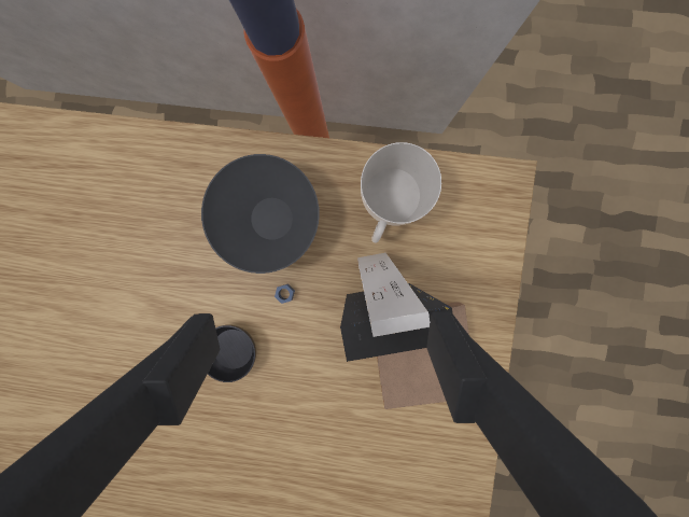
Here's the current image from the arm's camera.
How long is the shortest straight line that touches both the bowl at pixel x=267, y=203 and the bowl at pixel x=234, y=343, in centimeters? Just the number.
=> 9.3
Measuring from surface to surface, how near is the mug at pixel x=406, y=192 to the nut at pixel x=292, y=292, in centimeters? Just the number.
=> 14.1
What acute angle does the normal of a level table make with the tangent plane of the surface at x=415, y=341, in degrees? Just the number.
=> 90
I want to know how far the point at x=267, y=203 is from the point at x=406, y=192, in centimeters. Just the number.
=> 21.2
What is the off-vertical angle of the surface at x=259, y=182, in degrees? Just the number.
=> 41
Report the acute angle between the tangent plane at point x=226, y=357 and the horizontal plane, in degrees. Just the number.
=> 0
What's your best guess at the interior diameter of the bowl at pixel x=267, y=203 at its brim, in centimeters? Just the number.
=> 15.5
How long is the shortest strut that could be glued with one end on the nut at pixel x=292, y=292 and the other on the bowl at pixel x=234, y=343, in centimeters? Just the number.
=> 6.4
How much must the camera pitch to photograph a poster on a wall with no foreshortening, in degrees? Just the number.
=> 88
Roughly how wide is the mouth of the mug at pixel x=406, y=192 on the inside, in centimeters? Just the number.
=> 9.7
